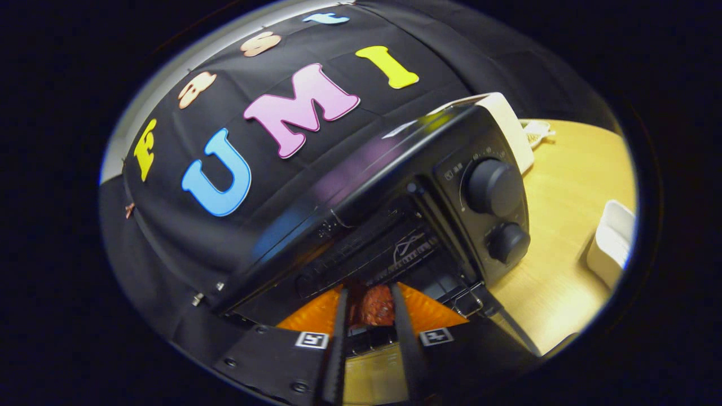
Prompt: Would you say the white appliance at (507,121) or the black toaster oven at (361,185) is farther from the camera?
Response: white appliance

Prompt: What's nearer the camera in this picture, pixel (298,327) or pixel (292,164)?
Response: pixel (298,327)

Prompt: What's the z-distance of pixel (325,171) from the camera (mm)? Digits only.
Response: 587

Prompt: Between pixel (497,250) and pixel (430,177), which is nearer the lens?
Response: pixel (430,177)

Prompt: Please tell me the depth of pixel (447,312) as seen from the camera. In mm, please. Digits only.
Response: 87

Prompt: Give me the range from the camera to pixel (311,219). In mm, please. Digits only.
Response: 91

